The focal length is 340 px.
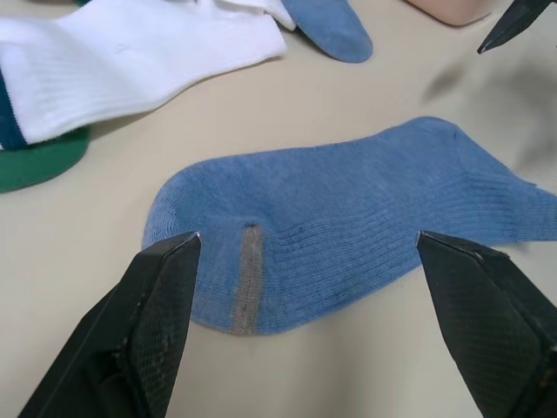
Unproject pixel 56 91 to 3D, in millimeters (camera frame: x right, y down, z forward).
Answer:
(-93, -48, 143)

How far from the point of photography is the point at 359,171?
0.178m

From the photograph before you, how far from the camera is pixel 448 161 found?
0.200 metres

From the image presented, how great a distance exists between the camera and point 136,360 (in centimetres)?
5.8

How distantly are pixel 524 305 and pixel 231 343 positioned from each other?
3.34 inches

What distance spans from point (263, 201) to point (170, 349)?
3.32 inches

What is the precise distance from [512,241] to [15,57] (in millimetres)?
245

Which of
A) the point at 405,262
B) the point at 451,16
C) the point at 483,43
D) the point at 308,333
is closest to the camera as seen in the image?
the point at 308,333

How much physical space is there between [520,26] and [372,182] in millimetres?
134

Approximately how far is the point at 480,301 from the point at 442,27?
378 mm

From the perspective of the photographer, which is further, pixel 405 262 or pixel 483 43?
pixel 483 43

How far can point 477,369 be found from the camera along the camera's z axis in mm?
72

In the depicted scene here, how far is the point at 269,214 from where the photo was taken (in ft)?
0.478

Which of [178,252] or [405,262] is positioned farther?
[405,262]

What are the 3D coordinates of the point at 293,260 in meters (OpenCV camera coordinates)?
(0.006, 0.021, 0.137)

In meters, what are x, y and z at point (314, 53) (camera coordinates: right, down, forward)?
(0.026, -0.112, 0.251)

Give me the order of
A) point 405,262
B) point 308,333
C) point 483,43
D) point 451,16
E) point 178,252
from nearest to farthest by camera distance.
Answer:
point 178,252 < point 308,333 < point 405,262 < point 483,43 < point 451,16

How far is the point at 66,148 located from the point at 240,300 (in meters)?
0.096

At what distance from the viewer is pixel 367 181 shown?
17.4 cm

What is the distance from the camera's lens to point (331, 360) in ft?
0.395

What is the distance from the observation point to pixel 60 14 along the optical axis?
0.194m

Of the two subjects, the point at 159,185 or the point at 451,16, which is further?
the point at 451,16

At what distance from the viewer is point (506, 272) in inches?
2.72
